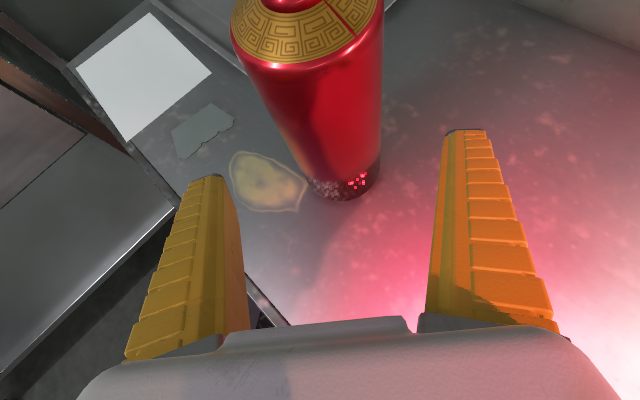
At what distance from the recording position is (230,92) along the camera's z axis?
392 millimetres

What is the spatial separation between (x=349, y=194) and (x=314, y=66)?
0.17m

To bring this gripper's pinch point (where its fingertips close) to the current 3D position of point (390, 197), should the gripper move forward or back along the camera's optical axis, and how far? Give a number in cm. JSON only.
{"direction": "forward", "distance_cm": 13.5}

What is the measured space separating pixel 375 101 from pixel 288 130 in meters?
0.06

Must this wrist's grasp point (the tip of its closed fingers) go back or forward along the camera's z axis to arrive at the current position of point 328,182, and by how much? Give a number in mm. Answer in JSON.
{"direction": "forward", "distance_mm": 92}

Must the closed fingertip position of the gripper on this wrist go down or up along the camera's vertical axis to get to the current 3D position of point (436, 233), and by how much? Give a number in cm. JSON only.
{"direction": "down", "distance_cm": 2.4}

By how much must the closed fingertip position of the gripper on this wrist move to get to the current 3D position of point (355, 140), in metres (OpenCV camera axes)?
(0.018, -0.027, 0.035)

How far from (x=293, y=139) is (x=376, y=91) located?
0.06 m

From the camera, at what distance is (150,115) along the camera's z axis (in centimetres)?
40.3

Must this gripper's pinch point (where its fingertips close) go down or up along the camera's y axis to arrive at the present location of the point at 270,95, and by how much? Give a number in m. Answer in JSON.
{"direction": "up", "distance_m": 0.043}

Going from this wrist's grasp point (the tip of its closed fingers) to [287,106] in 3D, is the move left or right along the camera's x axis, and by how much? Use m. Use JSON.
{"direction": "left", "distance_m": 0.025}

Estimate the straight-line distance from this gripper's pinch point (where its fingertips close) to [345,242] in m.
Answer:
0.14

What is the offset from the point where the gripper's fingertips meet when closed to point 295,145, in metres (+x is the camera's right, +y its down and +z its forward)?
(-0.025, -0.025, 0.043)

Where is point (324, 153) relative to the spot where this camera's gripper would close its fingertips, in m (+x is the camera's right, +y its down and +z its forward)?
(-0.004, -0.019, 0.041)

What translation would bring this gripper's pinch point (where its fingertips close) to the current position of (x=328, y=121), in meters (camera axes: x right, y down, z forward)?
(-0.002, -0.032, 0.005)

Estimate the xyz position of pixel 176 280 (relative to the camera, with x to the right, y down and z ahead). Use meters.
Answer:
(-0.044, 0.024, 0.088)

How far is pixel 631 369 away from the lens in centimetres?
22.3

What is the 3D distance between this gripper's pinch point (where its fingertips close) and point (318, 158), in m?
0.05

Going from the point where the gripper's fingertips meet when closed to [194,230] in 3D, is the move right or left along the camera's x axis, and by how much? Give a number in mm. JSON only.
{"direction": "left", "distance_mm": 55}

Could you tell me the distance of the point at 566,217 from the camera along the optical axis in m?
0.27
